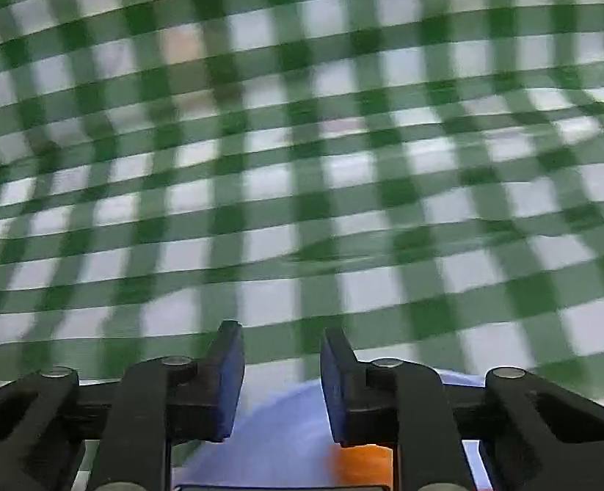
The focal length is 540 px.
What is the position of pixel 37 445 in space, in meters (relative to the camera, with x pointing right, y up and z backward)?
(-0.038, -0.030, -0.069)

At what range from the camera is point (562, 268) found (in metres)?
0.30

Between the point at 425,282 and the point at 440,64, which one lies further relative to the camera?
the point at 440,64

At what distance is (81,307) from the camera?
34.6cm

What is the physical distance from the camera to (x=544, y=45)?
0.43 meters

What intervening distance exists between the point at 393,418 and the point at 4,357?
0.31 meters

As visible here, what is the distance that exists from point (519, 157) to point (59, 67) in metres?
0.39

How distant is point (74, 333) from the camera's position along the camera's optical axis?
32.9 centimetres

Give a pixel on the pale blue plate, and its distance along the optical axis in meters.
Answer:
[279, 439], 0.251 meters

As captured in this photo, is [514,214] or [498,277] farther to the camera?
[514,214]

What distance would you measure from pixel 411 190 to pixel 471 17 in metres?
0.17

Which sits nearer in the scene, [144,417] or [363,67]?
[144,417]

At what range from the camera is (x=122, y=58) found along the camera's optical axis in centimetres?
43.2

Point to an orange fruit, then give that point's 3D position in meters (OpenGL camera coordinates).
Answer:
(361, 464), at (0.023, -0.084, -0.198)

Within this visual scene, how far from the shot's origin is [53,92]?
0.44 metres

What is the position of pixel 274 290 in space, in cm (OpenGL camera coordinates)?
(-1.7, -2.7, -33.3)

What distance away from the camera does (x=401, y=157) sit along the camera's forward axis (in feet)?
1.31

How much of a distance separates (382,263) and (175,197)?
17.3 cm

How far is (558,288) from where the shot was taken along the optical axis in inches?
11.61
